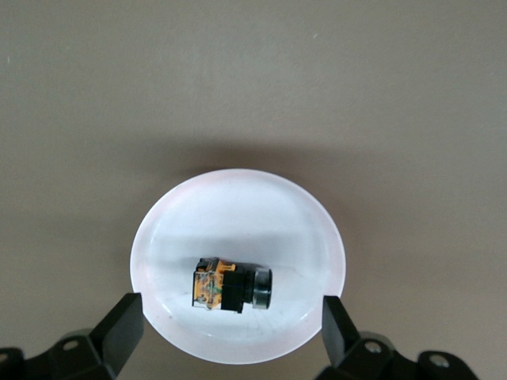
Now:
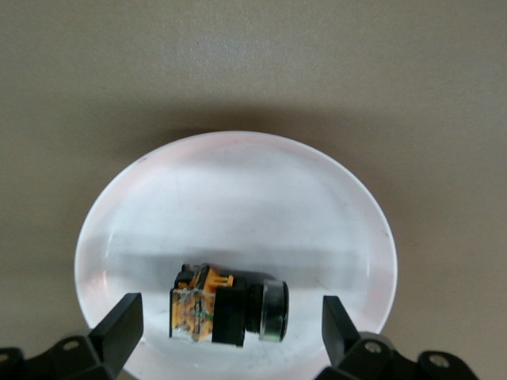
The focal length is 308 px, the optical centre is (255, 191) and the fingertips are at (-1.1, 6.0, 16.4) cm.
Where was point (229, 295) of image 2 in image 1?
[232, 276]
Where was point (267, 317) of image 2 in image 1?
[257, 292]
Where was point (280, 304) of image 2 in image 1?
[266, 283]
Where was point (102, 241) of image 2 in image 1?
[147, 241]
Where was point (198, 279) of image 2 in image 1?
[211, 266]
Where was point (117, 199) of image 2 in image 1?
[158, 213]
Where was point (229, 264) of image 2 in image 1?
[232, 257]
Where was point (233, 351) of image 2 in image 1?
[235, 315]
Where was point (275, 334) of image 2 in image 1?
[263, 303]
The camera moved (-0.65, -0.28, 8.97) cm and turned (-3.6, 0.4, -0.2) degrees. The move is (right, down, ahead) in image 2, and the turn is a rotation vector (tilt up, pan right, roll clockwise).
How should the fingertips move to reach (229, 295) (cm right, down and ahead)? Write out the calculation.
Match in image 1: (232, 276)
Lens distortion: small
Corrected for the turn = (232, 276) rotated by (3.6, -0.4, 0.2) degrees = (230, 255)
Parallax in y = 255 − 295 = -40 px
Pixels from centre = 255 − 191 = 64 px
Depth = (focal length × move down − pixels from centre × move ahead) ÷ parallax = (308 × (-0.28) − 64 × 8.97) ÷ (-40) = (-86.24 − 574.08) ÷ (-40) = -660.32 ÷ (-40) = 16.5 cm
Right of the camera = (x − centre x) × depth ÷ focal length = (229 − 255) × 16.5 ÷ 308 = -1.4 cm
Down from the camera = (y − centre y) × depth ÷ focal length = (295 − 191) × 16.5 ÷ 308 = 5.6 cm
Offset = (right, down, depth) − fingertips = (-1.4, 5.6, 16.5) − (-1.1, 6.0, 16.4) = (-0.3, -0.4, 0.1) cm
Would closing now pinch that exact spot? yes
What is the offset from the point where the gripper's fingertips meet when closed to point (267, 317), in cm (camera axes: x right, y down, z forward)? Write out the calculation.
Match in image 1: (257, 292)
Lens distortion: small
Corrected for the turn = (257, 292) rotated by (3.6, -0.4, 0.2) degrees = (255, 271)
Parallax in y = 271 − 317 = -46 px
Pixels from centre = 271 − 191 = 80 px
Depth = (focal length × move down − pixels from centre × move ahead) ÷ parallax = (308 × (-0.28) − 80 × 8.97) ÷ (-46) = (-86.24 − 717.6) ÷ (-46) = -803.84 ÷ (-46) = 17.5 cm
Right of the camera = (x − centre x) × depth ÷ focal length = (267 − 255) × 17.5 ÷ 308 = 0.7 cm
Down from the camera = (y − centre y) × depth ÷ focal length = (317 − 191) × 17.5 ÷ 308 = 7.2 cm
Offset = (right, down, depth) − fingertips = (0.7, 7.2, 17.5) − (-1.1, 6.0, 16.4) = (1.8, 1.2, 1.1) cm
Would closing now pinch that exact spot? maybe
